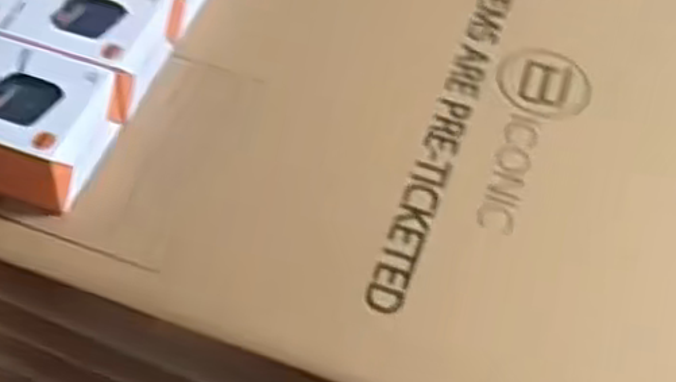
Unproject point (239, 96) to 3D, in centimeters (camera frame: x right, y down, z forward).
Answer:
(-8.2, -7.9, 75.5)

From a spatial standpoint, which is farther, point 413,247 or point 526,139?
point 526,139

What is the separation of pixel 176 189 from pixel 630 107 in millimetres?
377

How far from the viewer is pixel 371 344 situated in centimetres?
62.9

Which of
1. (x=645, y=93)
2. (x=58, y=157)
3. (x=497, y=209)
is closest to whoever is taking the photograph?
(x=58, y=157)

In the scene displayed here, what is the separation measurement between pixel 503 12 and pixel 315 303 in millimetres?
344

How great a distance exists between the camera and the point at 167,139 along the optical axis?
28.24 inches

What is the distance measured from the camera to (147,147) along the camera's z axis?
708mm

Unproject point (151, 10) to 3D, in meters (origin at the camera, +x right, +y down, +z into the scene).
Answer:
(-0.148, -0.144, 0.716)

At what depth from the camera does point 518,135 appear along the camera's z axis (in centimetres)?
74.7

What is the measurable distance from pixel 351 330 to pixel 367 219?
92mm

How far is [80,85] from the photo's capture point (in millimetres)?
658

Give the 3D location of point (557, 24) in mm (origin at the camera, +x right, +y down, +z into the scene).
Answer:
(193, -146, 818)

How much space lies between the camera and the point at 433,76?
0.777 meters

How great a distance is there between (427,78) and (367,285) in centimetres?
21.2

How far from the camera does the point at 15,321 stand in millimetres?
765

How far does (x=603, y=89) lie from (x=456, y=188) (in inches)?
6.69

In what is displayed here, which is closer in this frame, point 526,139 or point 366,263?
point 366,263

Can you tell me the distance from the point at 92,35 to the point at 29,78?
0.060m

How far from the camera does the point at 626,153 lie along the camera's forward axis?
2.460ft

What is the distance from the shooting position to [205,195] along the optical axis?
0.691 m

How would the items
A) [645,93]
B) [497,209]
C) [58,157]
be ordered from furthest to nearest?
[645,93] → [497,209] → [58,157]

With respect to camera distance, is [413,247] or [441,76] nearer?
[413,247]
